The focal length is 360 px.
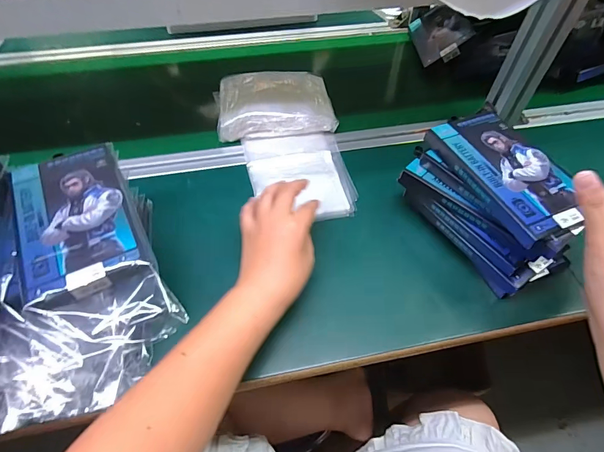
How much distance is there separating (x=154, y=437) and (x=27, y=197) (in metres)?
0.254

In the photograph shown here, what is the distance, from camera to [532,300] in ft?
1.317

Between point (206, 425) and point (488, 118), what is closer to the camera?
point (206, 425)

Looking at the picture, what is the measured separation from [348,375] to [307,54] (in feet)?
2.396

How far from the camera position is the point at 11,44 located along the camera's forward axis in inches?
28.63

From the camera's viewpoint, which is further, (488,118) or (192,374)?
(488,118)

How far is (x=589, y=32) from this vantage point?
60.6 cm

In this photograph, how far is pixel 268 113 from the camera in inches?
20.36

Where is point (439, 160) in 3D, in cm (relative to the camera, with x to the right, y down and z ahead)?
(15.7, -7.4, 40.7)

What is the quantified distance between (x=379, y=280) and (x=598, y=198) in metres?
0.241

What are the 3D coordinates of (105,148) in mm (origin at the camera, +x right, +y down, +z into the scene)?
(-213, -84, 385)

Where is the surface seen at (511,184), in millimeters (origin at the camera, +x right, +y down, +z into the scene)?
(210, -42, 357)

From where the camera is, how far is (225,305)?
319mm

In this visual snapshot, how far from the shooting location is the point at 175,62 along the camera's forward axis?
0.820 metres

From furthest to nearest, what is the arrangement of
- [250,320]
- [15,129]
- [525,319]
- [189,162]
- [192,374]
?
1. [15,129]
2. [189,162]
3. [525,319]
4. [250,320]
5. [192,374]

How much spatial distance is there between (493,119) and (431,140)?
0.086 m

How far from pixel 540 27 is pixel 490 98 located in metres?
0.117

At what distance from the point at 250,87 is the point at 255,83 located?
12mm

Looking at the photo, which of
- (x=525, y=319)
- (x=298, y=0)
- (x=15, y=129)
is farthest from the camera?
(x=298, y=0)

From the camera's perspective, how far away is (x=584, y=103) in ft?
2.030

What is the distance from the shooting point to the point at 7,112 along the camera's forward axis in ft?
1.840

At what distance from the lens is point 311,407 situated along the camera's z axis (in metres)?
0.580

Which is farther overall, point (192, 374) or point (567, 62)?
point (567, 62)
